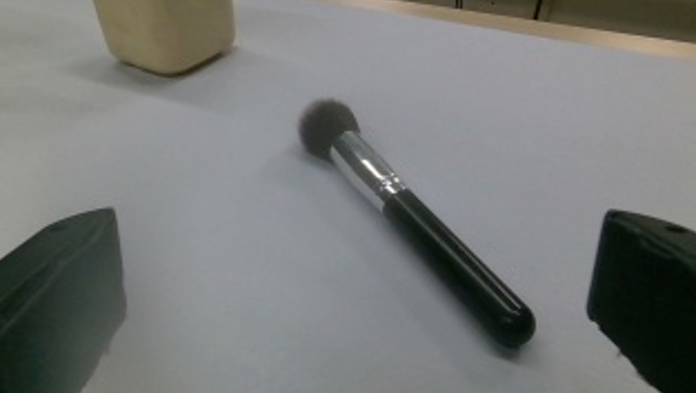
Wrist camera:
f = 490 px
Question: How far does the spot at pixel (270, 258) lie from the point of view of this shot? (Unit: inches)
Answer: 8.2in

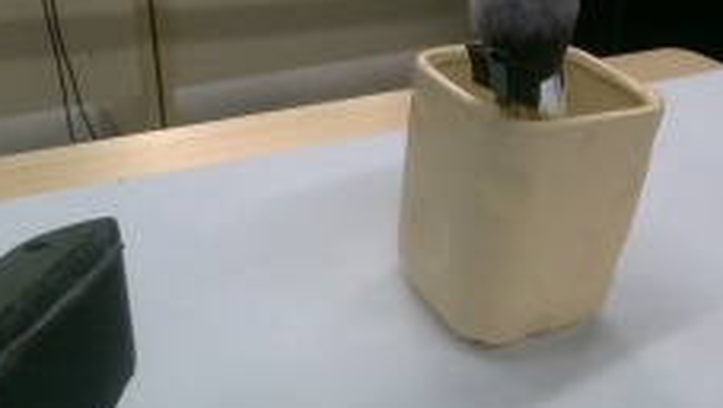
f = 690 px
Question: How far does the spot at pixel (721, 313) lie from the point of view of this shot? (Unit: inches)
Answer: 12.7in

